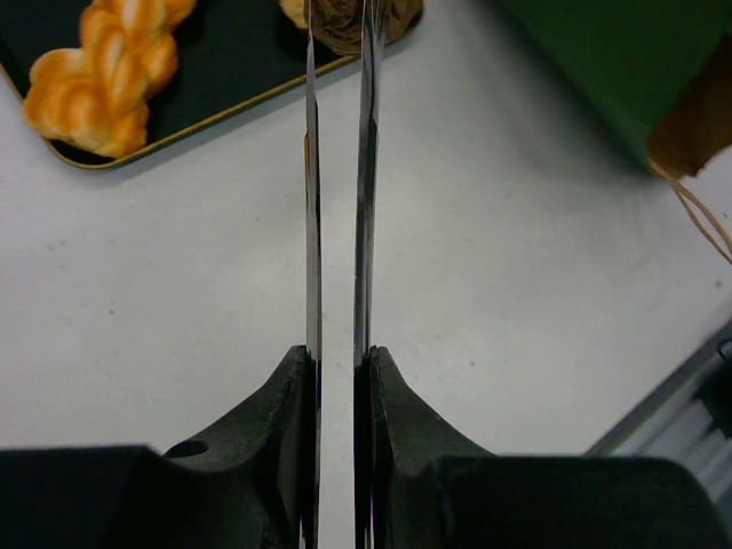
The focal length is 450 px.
Prompt: What's the distance to point (622, 262) from the camera position? A rough figure will do. Write numbers in words.
Response: sixteen inches

Prompt: I'd like to know which is nearer the camera: point (87, 329) or point (519, 206).
Response: point (87, 329)

Prompt: is point (565, 89) more distant from the lens than point (100, 287)
(Y/N)
Response: Y

Prompt: How far away from the viewer does point (391, 297) sit? A rough figure will do. Write numbers in words.
Response: fourteen inches

